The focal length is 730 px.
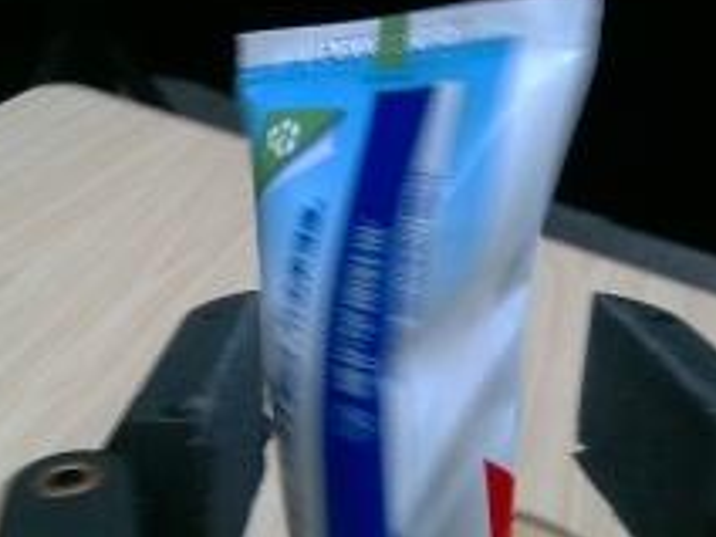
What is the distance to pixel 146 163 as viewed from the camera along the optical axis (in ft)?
1.398

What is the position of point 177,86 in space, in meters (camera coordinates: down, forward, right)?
(-0.449, 1.822, -0.445)

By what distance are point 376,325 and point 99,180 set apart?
0.352 meters

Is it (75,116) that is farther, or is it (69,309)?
(75,116)

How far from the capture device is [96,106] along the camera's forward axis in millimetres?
470

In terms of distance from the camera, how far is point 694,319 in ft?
1.221

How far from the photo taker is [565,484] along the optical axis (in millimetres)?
283

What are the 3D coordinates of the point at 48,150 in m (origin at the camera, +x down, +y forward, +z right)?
(-0.068, 0.423, -0.178)

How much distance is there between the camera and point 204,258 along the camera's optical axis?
36.3 centimetres

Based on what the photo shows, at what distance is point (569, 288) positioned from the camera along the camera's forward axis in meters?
0.379

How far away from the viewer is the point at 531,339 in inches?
13.54

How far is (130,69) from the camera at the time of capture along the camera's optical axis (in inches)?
57.83

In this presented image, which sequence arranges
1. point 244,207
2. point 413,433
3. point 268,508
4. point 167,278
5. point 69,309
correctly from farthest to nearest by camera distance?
point 244,207 > point 167,278 > point 69,309 > point 268,508 > point 413,433

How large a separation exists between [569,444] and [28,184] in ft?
1.001

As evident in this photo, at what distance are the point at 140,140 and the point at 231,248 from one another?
0.119 metres

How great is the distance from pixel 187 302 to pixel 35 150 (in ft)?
0.527

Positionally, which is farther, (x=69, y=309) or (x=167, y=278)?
(x=167, y=278)

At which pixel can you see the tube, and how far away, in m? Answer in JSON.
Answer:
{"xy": [413, 315], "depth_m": 0.091}
